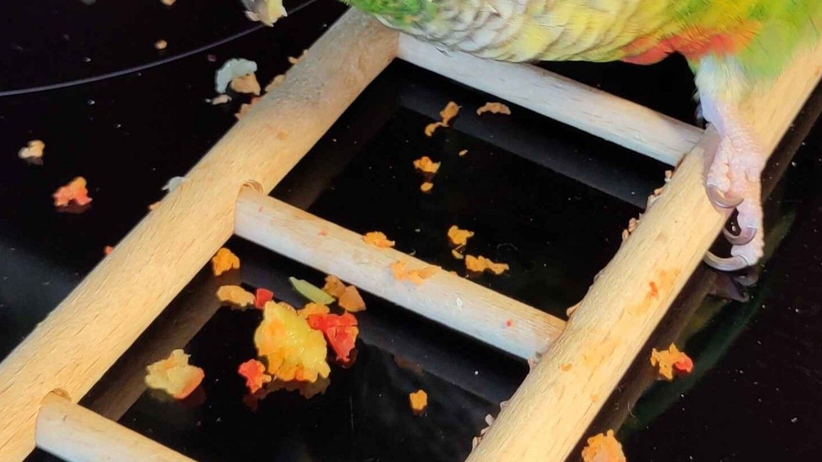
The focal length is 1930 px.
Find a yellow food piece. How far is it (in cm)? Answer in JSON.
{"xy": [290, 345], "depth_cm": 35.2}
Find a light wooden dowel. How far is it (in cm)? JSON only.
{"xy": [142, 274], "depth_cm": 34.8}
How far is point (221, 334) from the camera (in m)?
0.360
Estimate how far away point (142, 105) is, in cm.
39.4
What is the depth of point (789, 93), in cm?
38.8
